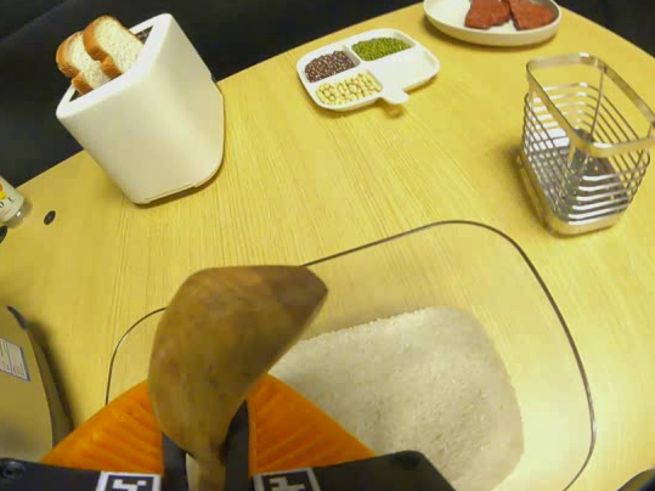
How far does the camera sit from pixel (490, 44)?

It's about 393 mm away.

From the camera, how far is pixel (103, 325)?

Looks like 321 mm.

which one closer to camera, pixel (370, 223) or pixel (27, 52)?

Pixel (370, 223), by the look of it.

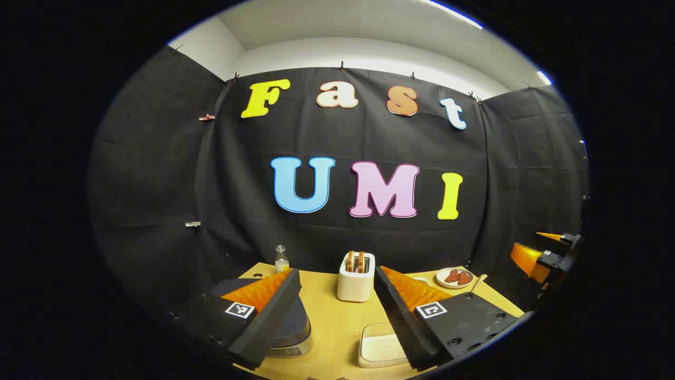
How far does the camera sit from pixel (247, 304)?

It's about 65 mm away.

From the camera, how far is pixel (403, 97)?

Looks like 795 mm.

